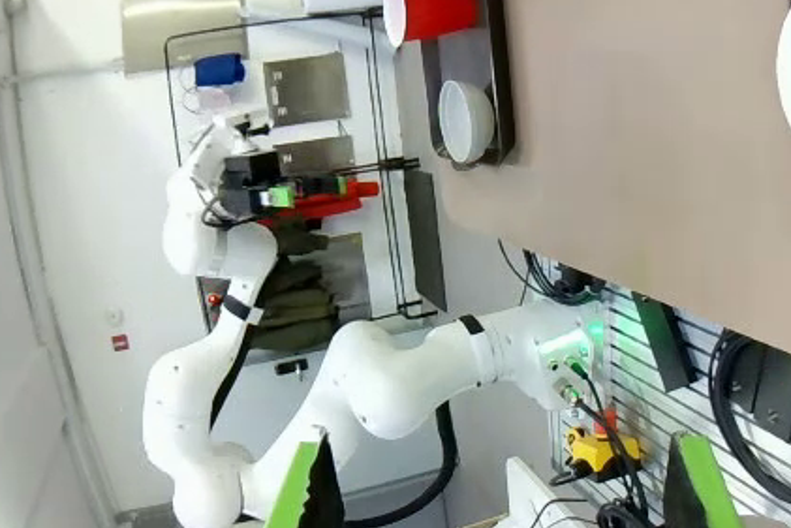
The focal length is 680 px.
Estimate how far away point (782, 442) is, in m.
0.711
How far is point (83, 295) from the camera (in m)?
3.921
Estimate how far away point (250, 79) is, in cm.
394.9
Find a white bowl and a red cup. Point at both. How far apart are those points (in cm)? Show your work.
White bowl: at (465, 109), depth: about 88.8 cm
Red cup: at (421, 8), depth: about 83.7 cm
Gap across the image: about 13.8 cm
Depth gap = 88.8 - 83.7 = 5.1 cm
Distance = sqrt(gap across the image^2 + depth gap^2) = sqrt(13.8^2 + 5.1^2) = 14.7 cm
